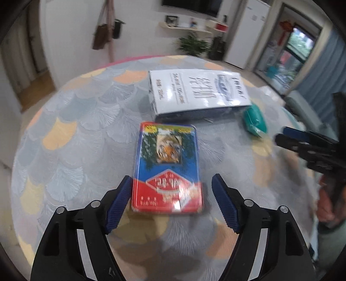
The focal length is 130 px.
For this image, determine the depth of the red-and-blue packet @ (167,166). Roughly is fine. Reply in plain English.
11 cm.
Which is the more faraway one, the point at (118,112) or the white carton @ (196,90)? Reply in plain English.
Probably the point at (118,112).
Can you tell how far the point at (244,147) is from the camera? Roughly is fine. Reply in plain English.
Close to 16 cm.
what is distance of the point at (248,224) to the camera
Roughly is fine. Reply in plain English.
Its depth is about 5 cm.
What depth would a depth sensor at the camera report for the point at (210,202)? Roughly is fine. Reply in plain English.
Its depth is about 12 cm.
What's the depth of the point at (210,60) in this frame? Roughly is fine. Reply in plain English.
Around 208 cm.
